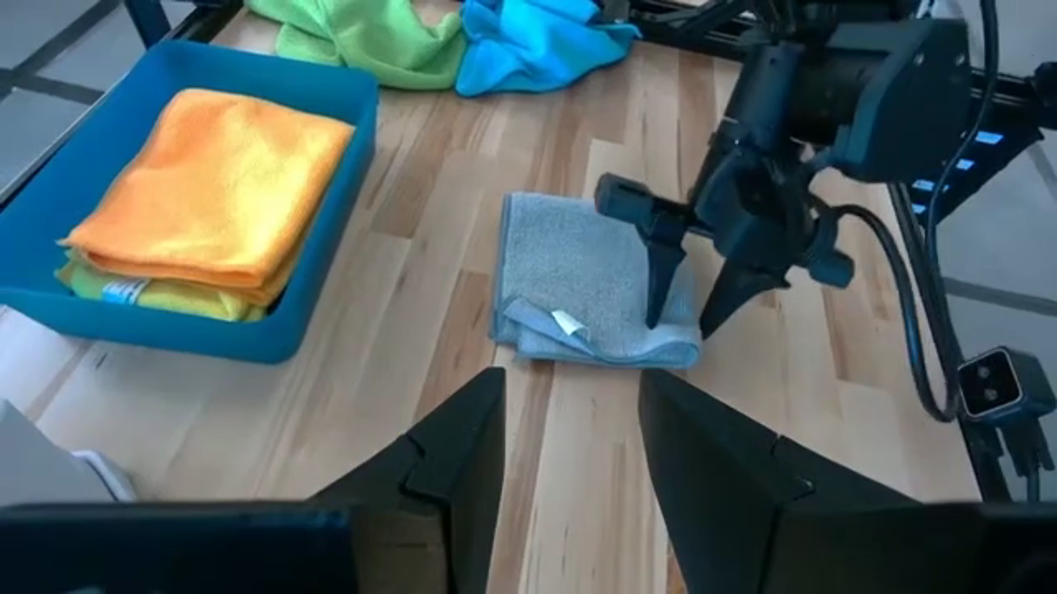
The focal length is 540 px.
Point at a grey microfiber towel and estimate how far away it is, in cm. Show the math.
Location: (588, 289)
Endpoints: (495, 272), (691, 291)
Apparent size = √((691 − 495)² + (291 − 272)²) = 197 px
True size ≈ 15.7 cm
Depth = focal length × true size ÷ apparent size = 540 × 15.7 ÷ 197 = 43.0 cm
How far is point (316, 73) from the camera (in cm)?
44.7
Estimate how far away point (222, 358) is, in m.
0.361
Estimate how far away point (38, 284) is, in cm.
35.3
